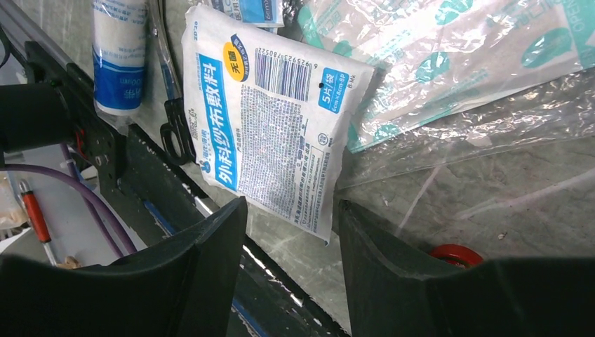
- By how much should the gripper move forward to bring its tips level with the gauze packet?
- 1.0 inches
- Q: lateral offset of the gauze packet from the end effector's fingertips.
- 0.4 inches to the left
